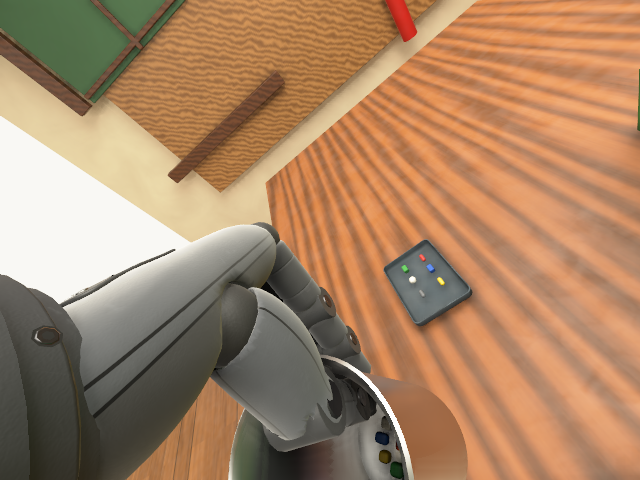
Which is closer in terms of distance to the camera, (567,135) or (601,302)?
(601,302)

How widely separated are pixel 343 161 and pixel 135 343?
1025 mm

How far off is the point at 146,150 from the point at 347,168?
187.7 cm

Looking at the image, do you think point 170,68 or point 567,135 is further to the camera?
point 170,68

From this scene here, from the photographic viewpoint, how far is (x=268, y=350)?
0.083 m

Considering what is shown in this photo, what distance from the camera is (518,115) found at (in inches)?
25.87

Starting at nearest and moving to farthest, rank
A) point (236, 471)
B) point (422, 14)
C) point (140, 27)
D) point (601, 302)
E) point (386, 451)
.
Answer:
point (236, 471) < point (386, 451) < point (601, 302) < point (140, 27) < point (422, 14)

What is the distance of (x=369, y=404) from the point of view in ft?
0.444

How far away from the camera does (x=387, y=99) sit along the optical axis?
110.4 cm

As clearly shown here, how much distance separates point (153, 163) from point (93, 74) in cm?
63.2

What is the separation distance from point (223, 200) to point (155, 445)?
263.0 centimetres

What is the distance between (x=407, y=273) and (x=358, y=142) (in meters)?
0.619

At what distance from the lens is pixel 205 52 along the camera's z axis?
185.1 centimetres

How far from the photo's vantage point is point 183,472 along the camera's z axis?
1.701m

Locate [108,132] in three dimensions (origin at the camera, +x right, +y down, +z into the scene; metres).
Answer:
(-1.489, -0.757, 2.058)

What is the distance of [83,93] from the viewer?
5.981 feet

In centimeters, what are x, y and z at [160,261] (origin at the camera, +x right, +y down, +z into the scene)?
(-4.5, 0.6, 8.2)

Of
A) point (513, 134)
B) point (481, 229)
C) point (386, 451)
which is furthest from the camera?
point (513, 134)

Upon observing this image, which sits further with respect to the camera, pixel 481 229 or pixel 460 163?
pixel 460 163

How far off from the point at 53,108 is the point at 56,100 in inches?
2.39

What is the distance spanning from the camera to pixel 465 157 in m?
0.681

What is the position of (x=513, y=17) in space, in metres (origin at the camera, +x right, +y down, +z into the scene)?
(0.599, -0.689, 0.905)

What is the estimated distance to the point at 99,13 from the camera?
1633 millimetres
